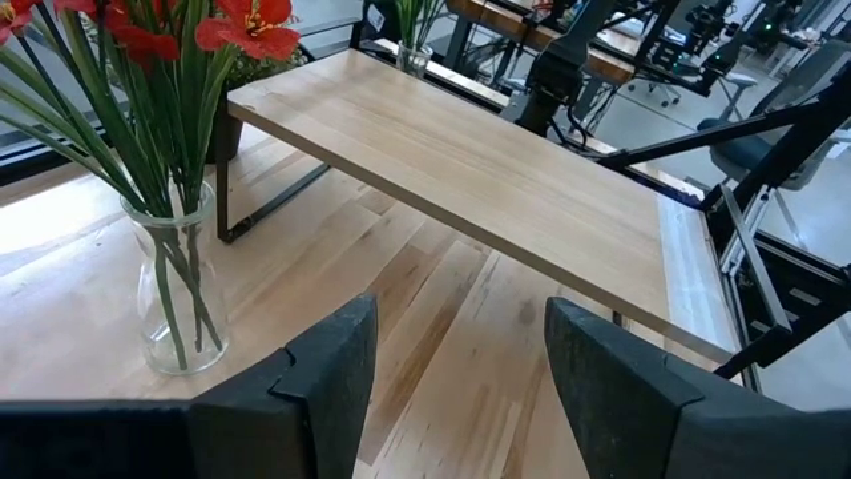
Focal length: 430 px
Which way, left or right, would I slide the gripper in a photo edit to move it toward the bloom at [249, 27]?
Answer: left
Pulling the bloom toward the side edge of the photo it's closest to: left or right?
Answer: left
